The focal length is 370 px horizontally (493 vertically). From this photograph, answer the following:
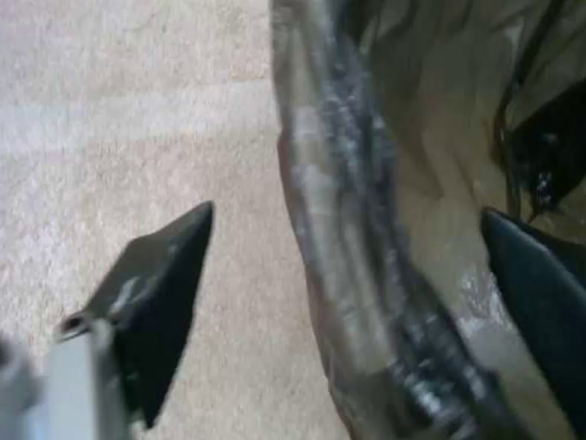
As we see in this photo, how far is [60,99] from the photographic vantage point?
38.0cm

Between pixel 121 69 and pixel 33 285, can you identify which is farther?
pixel 121 69

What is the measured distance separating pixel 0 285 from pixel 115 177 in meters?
0.112

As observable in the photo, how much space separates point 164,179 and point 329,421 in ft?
0.719

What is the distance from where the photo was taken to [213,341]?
300mm

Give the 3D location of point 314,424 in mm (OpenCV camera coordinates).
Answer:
(16, 117, 279)

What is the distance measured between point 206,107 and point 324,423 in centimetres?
25.4

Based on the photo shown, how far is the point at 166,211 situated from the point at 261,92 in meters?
0.138

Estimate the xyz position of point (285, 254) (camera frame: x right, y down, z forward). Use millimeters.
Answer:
(-7, 24, 328)

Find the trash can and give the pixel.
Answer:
(347,173)

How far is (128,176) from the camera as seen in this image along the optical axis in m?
0.350

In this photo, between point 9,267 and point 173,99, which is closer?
point 9,267

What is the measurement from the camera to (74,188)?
1.126 ft

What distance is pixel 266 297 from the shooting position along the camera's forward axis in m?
0.313

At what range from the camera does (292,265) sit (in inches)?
12.80

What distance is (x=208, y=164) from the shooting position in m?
0.357

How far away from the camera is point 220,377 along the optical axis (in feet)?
0.949
